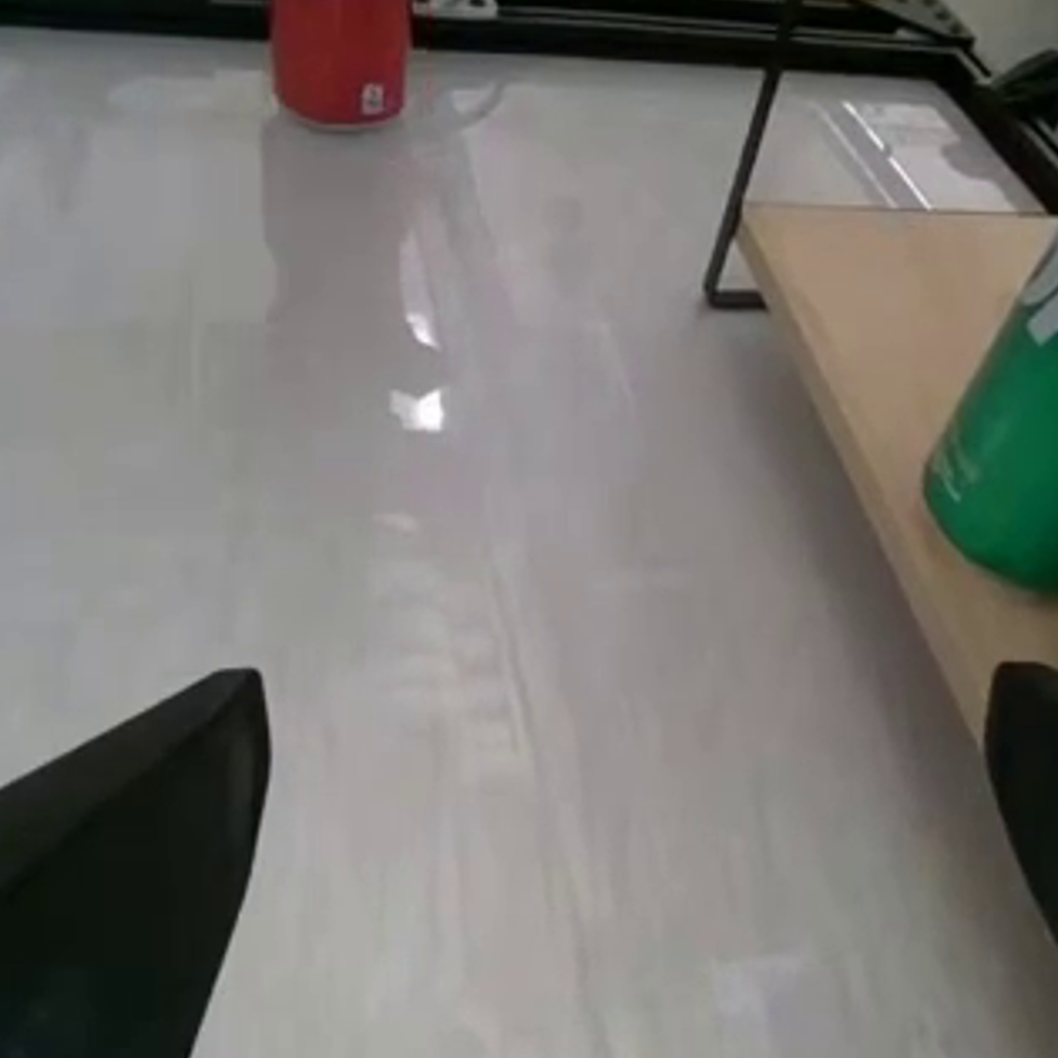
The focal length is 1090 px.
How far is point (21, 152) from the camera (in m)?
0.483
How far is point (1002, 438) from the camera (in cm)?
29.5
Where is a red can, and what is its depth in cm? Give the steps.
Location: (327, 58)
Opposite edges: (273, 36), (408, 36)
Size in the image = 408 - 273 = 135 px
True size ≈ 6.2 cm
Depth = focal length × true size / size in the image = 1090 × 6.2 / 135 = 50.1 cm
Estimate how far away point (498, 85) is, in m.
0.586
